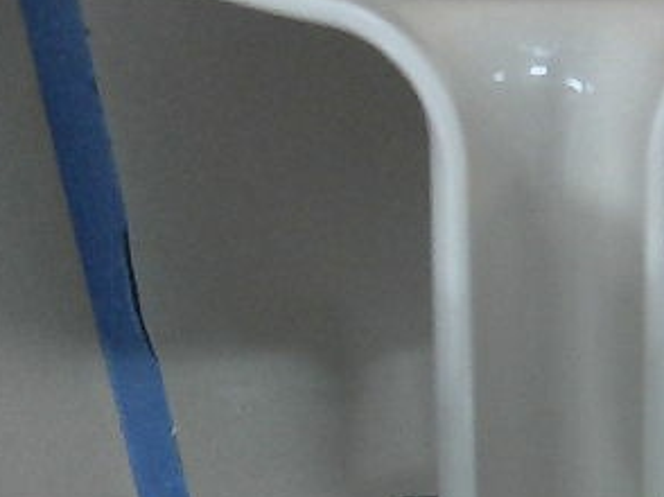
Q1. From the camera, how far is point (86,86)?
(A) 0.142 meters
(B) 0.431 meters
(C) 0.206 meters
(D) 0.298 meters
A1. (C)

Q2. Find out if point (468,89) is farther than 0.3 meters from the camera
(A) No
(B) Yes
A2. (A)

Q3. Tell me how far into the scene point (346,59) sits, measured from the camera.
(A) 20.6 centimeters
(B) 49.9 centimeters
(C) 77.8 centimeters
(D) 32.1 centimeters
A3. (A)

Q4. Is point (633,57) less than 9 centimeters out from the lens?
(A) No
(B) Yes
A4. (A)

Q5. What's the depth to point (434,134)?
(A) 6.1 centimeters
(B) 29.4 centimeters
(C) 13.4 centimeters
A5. (C)

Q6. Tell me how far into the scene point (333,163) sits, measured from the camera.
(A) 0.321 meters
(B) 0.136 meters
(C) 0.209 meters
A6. (C)

